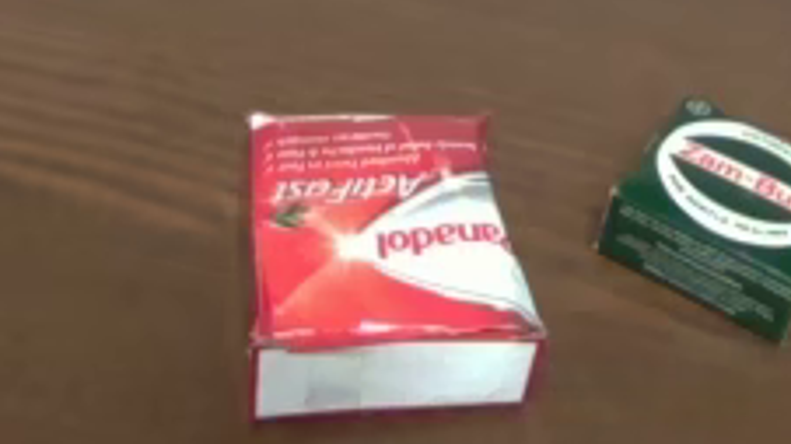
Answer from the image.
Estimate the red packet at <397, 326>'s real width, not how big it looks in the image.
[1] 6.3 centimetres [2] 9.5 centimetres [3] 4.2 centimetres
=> 1
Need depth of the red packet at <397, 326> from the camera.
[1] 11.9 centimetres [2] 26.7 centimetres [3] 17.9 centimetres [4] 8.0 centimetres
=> 2
